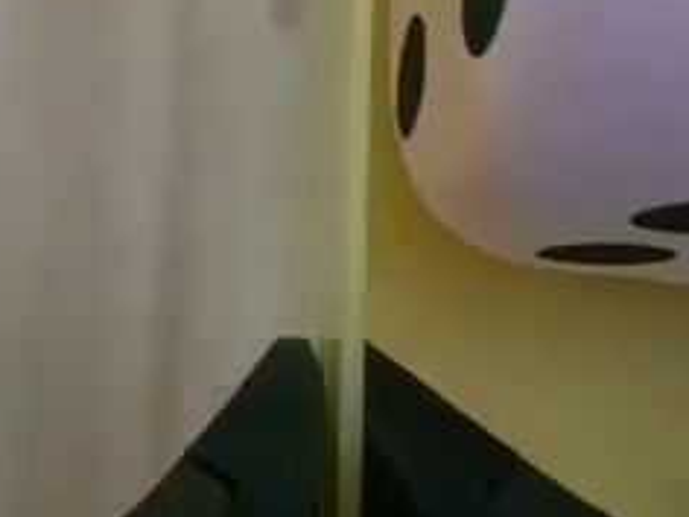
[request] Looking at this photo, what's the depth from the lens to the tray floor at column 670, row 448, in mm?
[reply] ~152 millimetres
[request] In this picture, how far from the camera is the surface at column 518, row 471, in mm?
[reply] ~75 millimetres
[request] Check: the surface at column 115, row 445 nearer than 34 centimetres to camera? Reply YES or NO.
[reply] YES
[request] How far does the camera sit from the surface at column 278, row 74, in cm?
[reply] ~15.0 centimetres
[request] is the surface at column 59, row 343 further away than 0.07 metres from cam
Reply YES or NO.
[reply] YES
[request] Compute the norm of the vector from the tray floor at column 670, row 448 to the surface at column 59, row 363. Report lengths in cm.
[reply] ~9.3 centimetres
